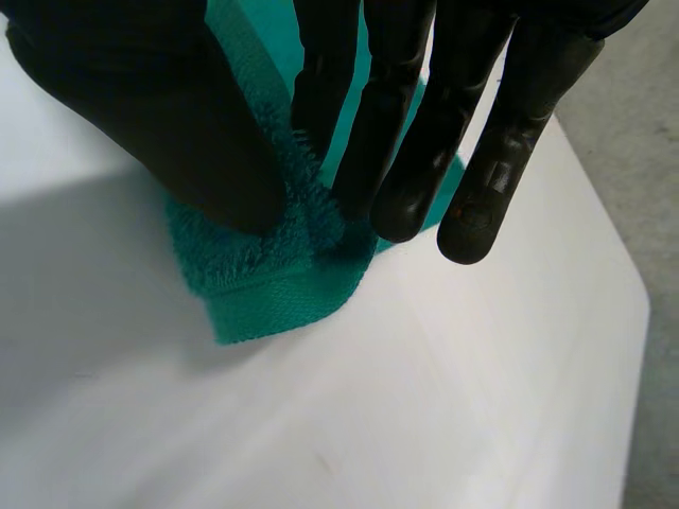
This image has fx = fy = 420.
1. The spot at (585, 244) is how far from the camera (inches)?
21.8 inches
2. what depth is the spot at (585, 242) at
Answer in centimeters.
55.7 centimeters
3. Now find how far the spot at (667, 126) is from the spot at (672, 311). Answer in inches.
11.4 inches
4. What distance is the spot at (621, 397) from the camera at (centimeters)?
46.0 centimeters
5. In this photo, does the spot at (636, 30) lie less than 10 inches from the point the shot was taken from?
no
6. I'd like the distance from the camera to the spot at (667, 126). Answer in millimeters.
574 millimeters
